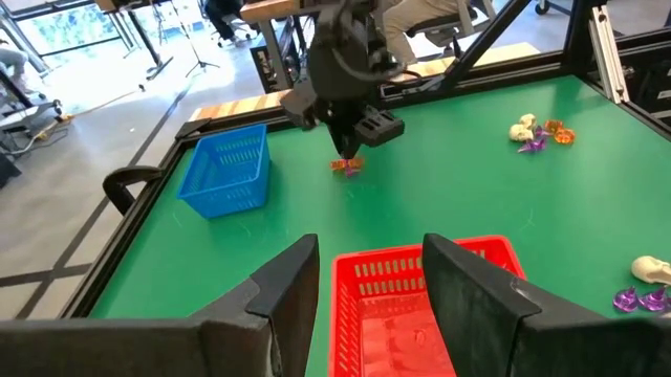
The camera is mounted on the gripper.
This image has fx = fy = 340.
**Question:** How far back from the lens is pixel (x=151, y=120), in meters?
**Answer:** 2.987

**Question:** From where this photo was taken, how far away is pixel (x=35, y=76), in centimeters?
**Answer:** 358.4

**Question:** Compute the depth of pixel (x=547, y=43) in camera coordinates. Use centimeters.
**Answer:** 242.3

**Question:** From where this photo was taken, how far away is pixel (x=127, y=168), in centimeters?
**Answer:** 55.0

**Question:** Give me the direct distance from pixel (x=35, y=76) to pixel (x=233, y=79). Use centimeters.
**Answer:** 222.1

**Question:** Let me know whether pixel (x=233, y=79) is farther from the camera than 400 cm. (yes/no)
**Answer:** No

